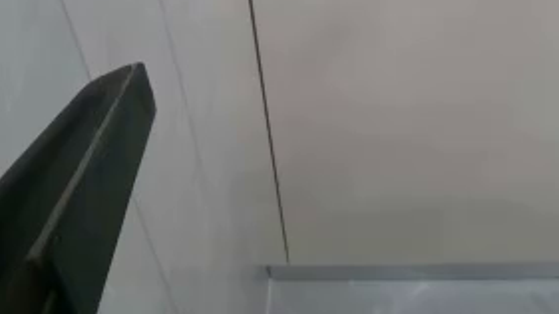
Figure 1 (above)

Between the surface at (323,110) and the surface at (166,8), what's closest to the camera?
surface at (166,8)
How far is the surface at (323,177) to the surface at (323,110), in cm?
10.1
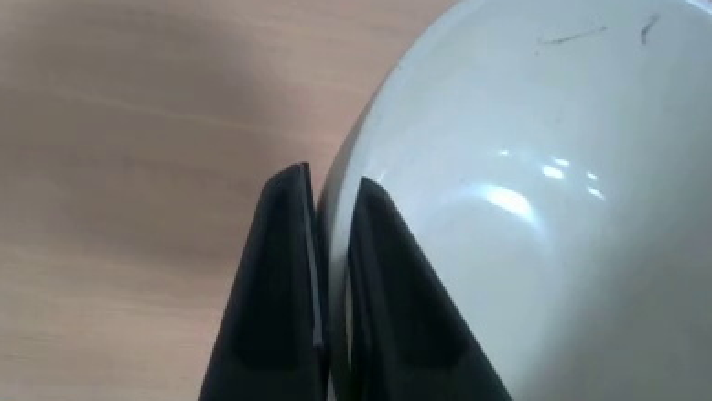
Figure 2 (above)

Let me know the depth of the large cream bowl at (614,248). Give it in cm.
18.7
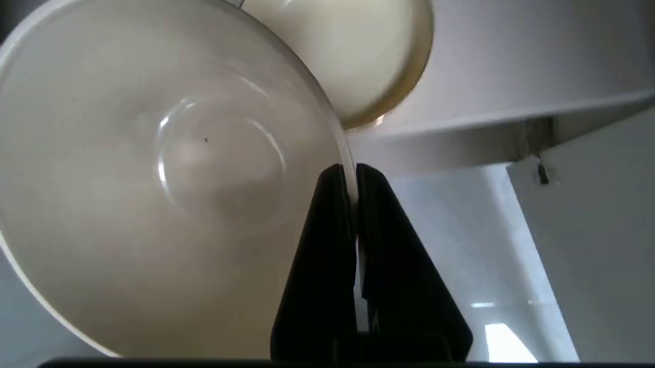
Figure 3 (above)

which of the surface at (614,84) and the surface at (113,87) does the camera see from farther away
surface at (614,84)
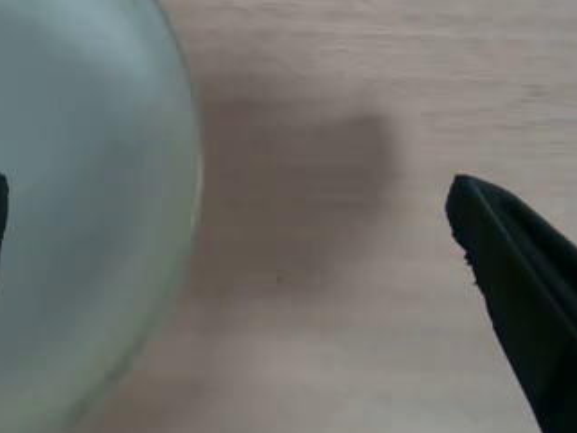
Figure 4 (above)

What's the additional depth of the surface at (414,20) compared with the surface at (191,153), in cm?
2.7
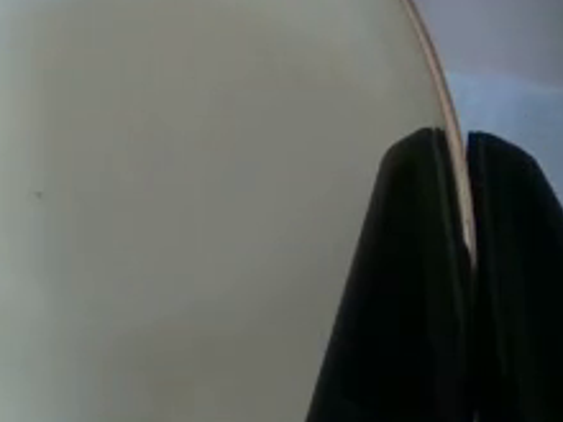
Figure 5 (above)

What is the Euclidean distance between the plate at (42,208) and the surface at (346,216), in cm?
6.7
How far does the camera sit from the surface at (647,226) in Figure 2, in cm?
18.5
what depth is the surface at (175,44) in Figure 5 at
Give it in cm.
16.7
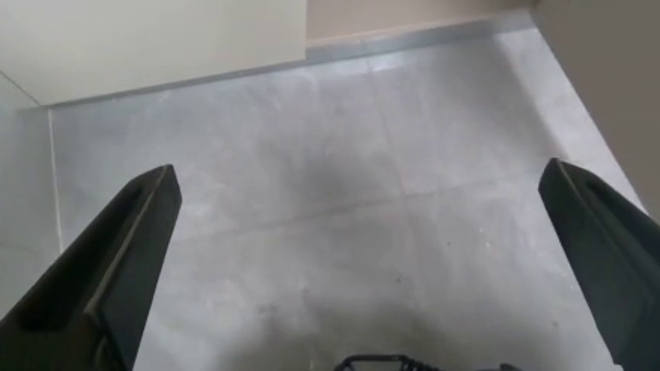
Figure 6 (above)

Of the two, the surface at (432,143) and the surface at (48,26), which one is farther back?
surface at (432,143)
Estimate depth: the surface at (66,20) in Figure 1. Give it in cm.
29.4
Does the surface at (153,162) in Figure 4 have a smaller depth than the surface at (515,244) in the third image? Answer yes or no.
yes
